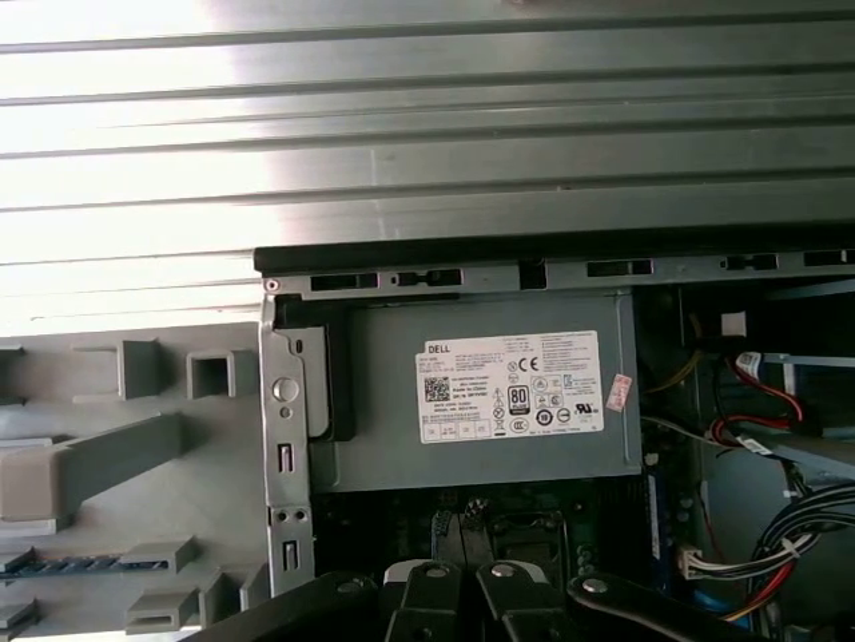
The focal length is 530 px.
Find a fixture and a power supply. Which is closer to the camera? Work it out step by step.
Fixture: at (95, 462), depth: about 26.2 cm
Power supply: at (480, 388), depth: about 22.2 cm
Compare the depths: 22.2 < 26.2
Answer: power supply
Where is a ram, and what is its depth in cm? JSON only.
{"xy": [55, 566], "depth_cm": 35.2}
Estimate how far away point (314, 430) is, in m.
0.208
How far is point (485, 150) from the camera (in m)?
0.384
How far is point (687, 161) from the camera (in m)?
0.386
